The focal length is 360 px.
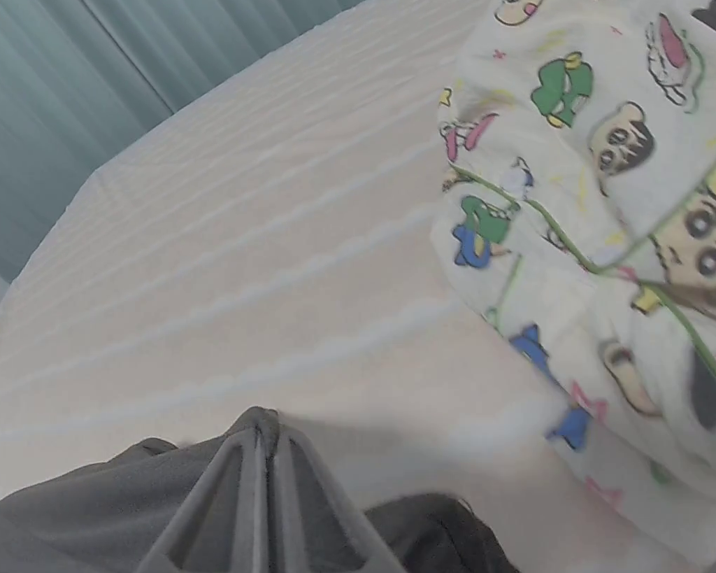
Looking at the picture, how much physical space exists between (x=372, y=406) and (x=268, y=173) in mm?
308

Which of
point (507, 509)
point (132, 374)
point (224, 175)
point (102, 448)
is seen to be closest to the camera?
point (507, 509)

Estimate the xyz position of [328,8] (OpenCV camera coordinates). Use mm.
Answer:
(-55, -1013, 1118)

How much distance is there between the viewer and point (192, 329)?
0.281 meters

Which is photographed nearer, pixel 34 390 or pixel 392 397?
pixel 392 397

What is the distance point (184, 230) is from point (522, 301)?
1.237 ft

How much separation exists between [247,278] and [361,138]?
0.629 ft

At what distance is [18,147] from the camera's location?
1.129m

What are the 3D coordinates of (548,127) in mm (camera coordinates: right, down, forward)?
(114, -86, 194)

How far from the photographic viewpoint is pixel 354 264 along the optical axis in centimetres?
26.3

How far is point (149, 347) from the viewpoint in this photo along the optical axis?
0.287 metres

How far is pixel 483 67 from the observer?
21.6 cm

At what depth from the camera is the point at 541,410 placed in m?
0.161

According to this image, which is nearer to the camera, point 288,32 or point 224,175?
point 224,175

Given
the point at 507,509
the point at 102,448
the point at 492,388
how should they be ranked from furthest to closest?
the point at 102,448 → the point at 492,388 → the point at 507,509

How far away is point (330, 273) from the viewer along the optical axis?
26.6cm

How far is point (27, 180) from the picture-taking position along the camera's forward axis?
4.135 ft

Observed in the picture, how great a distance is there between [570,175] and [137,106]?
156.3 centimetres

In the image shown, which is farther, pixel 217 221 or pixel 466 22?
pixel 466 22

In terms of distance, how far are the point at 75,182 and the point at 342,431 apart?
1.862 m

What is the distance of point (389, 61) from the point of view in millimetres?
478

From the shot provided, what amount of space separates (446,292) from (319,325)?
3.23 inches

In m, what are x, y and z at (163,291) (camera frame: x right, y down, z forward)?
(-0.197, 0.008, 0.336)
